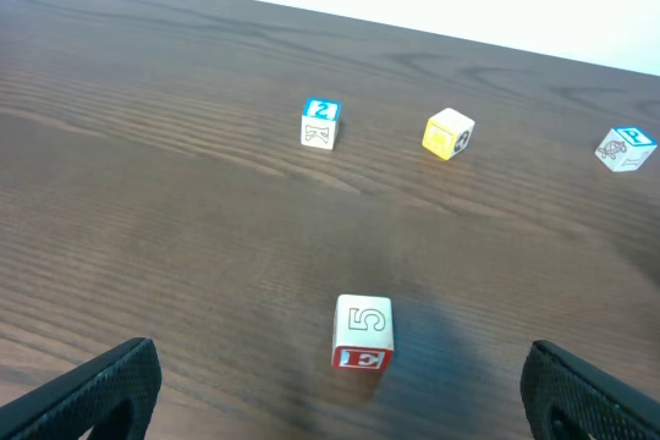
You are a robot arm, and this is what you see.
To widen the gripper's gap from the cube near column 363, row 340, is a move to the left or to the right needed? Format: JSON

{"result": "left"}

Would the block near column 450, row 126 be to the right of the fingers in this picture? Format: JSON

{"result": true}

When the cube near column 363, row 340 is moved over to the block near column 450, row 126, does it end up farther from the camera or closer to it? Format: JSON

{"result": "farther"}

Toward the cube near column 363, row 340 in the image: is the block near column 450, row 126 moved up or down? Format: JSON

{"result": "down"}

